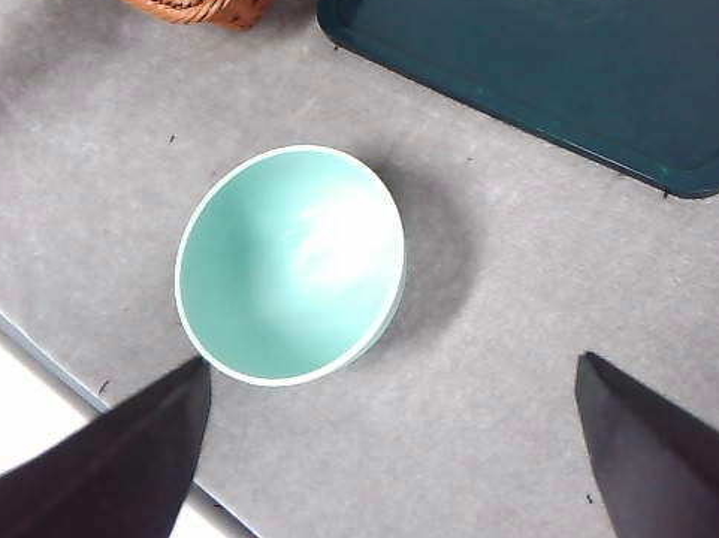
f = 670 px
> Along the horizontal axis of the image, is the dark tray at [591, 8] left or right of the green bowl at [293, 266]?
right
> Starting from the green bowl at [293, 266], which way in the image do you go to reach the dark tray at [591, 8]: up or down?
up
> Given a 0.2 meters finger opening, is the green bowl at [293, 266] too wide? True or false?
false
